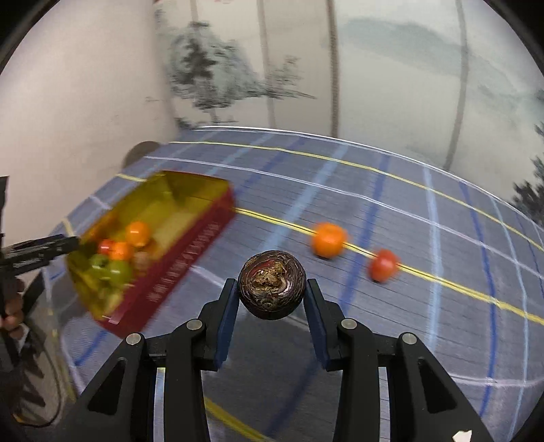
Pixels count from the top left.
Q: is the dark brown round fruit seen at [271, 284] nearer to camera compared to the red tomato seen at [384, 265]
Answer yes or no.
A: Yes.
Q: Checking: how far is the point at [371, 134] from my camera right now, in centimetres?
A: 68.5 centimetres.
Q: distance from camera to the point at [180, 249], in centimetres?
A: 20.7 centimetres.
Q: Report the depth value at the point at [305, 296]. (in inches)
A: 4.2 inches.
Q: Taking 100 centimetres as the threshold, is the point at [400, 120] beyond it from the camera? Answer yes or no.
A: No.
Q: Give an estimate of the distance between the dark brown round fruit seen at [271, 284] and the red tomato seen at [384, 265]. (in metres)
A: 0.135 metres.
